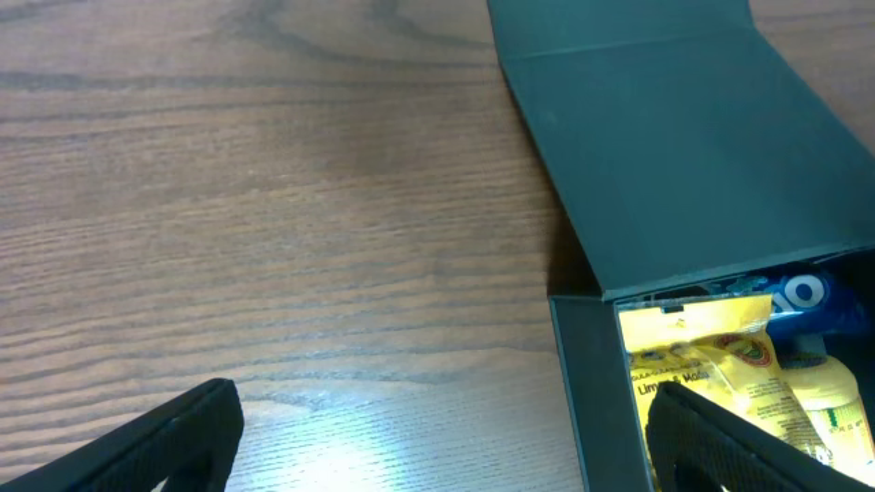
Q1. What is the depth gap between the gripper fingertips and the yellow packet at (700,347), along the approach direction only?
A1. Approximately 12.8 cm.

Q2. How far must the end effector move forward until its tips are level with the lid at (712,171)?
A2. Approximately 17.8 cm.

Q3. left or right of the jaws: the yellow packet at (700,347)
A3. Right.

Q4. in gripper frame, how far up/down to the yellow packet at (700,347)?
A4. 8.9 cm down.

